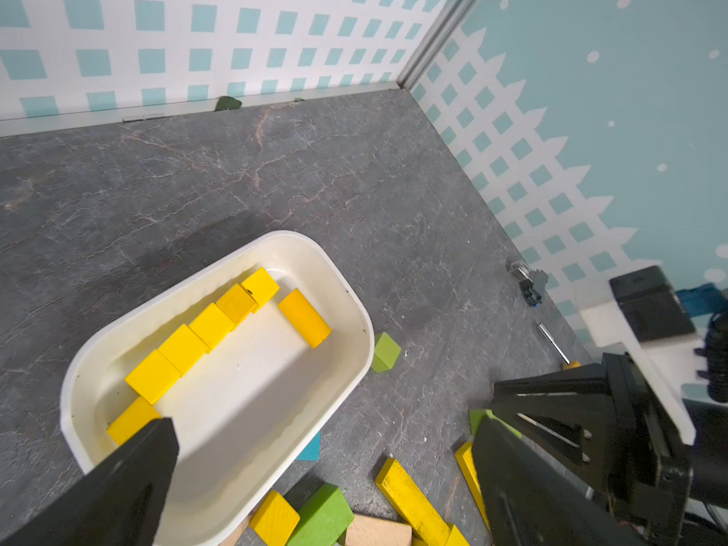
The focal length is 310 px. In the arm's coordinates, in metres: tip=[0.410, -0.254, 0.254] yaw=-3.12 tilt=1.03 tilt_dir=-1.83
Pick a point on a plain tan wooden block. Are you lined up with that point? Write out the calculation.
Plain tan wooden block: at (381, 530)
Going straight down, the gripper lands at: (215, 442)
Offset right in the picture ~ 0.165 m
Offset up in the picture ~ -0.071 m
Picture right, in the arm's axes = (cos(yaw), sin(yaw)) = (cos(-3.12), sin(-3.12)) = (-1.000, -0.022)
Picture up, in the arm's axes = (-sin(yaw), cos(yaw)) = (0.022, -1.000)
Move = offset right * picture right + offset up * picture up = 0.165 * (-1.000, -0.022) + (-0.071) * (0.022, -1.000) = (-0.167, 0.067) m
New position = tip + move = (0.410, -0.254) + (-0.167, 0.067) = (0.243, -0.187) m
Distance to move = sqrt((-0.167)**2 + 0.067**2) = 0.180 m
Lined up (within 0.02 m)? 0.180 >= 0.02, so no
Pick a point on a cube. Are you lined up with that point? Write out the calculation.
Cube: at (155, 375)
Going straight down, the gripper lands at: (215, 442)
Offset right in the picture ~ -0.059 m
Offset up in the picture ~ 0.046 m
Picture right, in the arm's axes = (cos(yaw), sin(yaw)) = (cos(-3.12), sin(-3.12)) = (-1.000, -0.022)
Picture up, in the arm's axes = (-sin(yaw), cos(yaw)) = (0.022, -1.000)
Move = offset right * picture right + offset up * picture up = -0.059 * (-1.000, -0.022) + 0.046 * (0.022, -1.000) = (0.060, -0.045) m
New position = tip + move = (0.410, -0.254) + (0.060, -0.045) = (0.470, -0.299) m
Distance to move = sqrt(0.060**2 + (-0.045)**2) = 0.075 m
Lined up (within 0.02 m)? 0.075 >= 0.02, so no
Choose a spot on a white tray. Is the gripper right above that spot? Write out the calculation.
White tray: at (254, 400)
Going straight down, the gripper lands at: (215, 442)
Offset right in the picture ~ 0.032 m
Offset up in the picture ~ 0.034 m
Picture right, in the arm's axes = (cos(yaw), sin(yaw)) = (cos(-3.12), sin(-3.12)) = (-1.000, -0.022)
Picture up, in the arm's axes = (-sin(yaw), cos(yaw)) = (0.022, -1.000)
Move = offset right * picture right + offset up * picture up = 0.032 * (-1.000, -0.022) + 0.034 * (0.022, -1.000) = (-0.031, -0.035) m
New position = tip + move = (0.410, -0.254) + (-0.031, -0.035) = (0.379, -0.289) m
Distance to move = sqrt((-0.031)**2 + (-0.035)**2) = 0.047 m
Lined up (within 0.02 m)? 0.047 >= 0.02, so no
